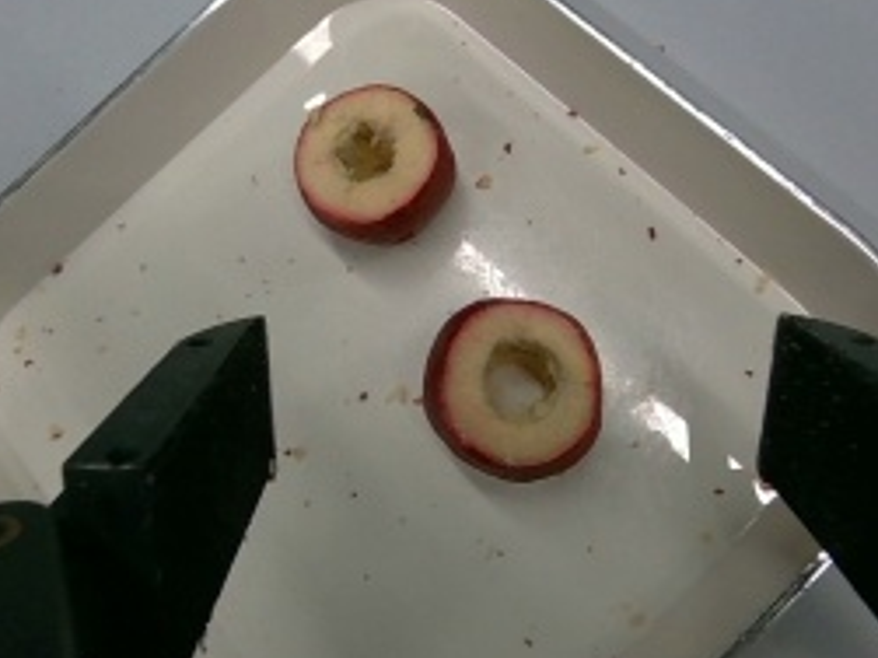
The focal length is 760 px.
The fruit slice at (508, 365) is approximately 3 cm in width.
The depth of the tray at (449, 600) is 13 cm.
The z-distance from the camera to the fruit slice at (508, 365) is 13 cm.
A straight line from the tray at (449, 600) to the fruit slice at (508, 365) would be 4 cm long.
